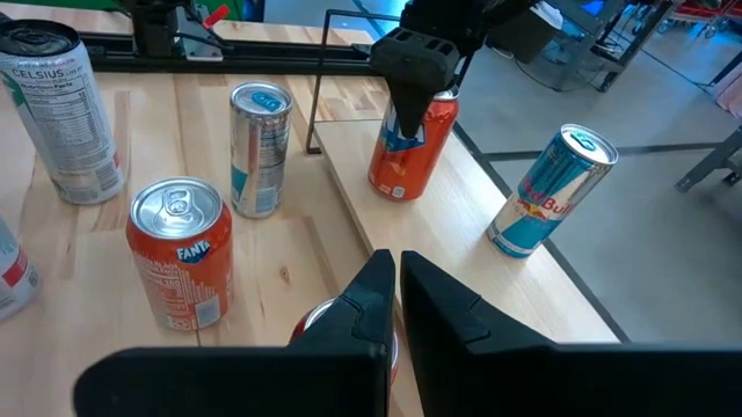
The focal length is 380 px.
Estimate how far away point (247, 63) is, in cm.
58.8
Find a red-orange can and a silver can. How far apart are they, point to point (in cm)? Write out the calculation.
Red-orange can: pixel (406, 155), depth ≈ 36.9 cm
Silver can: pixel (261, 100), depth ≈ 32.6 cm
Gap in the image plane ≈ 13.6 cm
Depth gap = 36.9 - 32.6 = 4.3 cm
Straight-line distance = sqrt(gap in the image plane^2 + depth gap^2) = sqrt(13.6^2 + 4.3^2) = 14.3 cm
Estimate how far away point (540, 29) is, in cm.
27.2
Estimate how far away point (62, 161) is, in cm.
32.4
